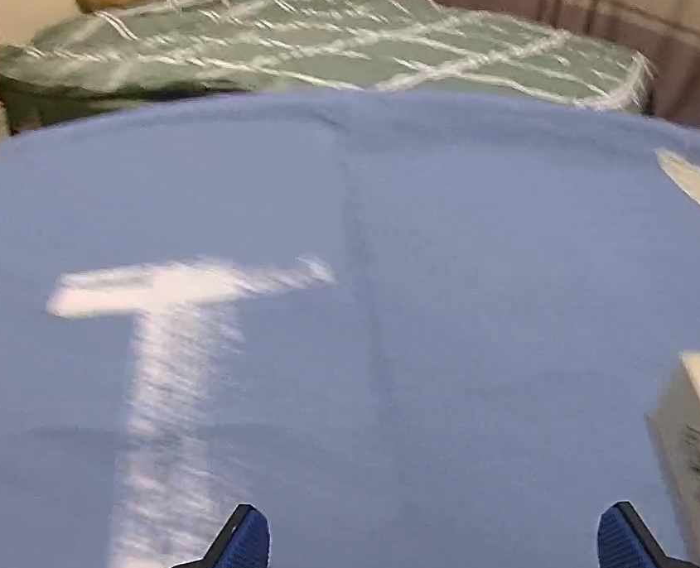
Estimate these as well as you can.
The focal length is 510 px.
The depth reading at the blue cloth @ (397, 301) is 20.7 cm.
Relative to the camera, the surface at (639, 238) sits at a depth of 26.1 cm.
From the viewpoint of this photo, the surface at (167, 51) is 130.1 cm away.
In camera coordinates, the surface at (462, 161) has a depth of 30.6 cm.
